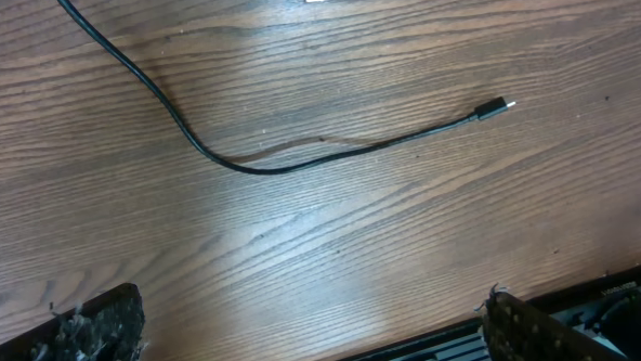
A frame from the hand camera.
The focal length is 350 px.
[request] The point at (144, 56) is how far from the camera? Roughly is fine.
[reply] About 9 in.
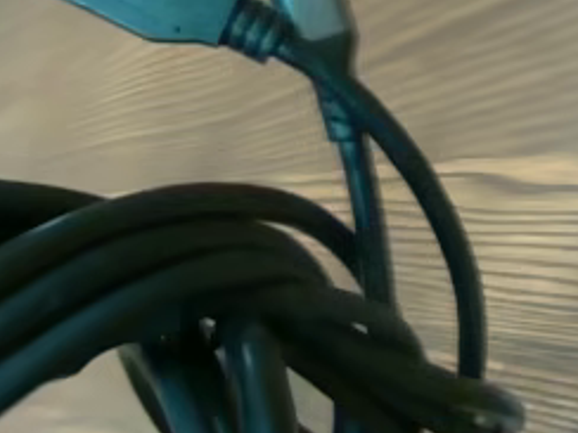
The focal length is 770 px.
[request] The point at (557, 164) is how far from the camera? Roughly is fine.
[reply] About 12 in.
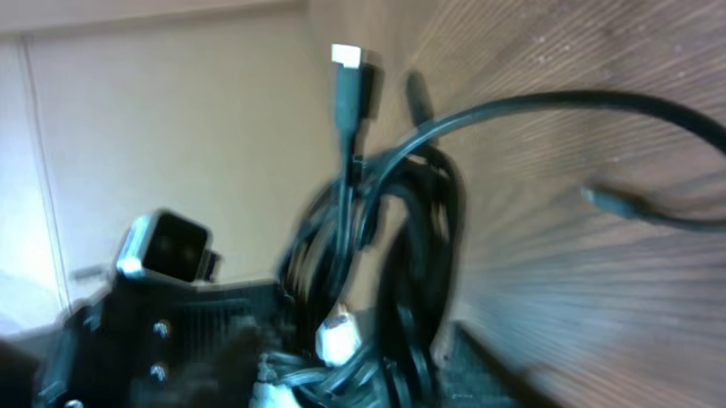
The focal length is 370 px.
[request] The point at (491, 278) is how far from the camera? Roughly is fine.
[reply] About 14 in.
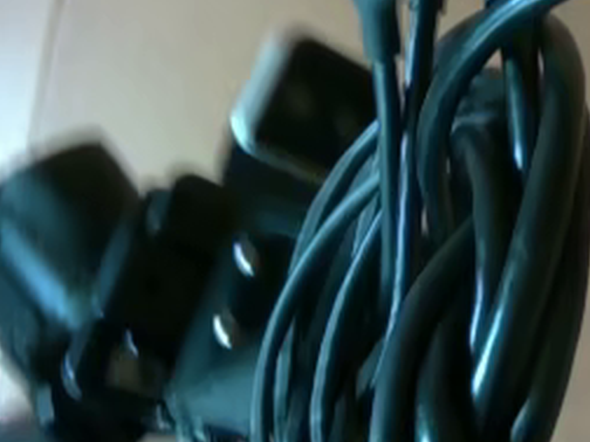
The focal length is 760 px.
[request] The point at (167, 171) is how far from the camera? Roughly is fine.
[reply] About 38 in.
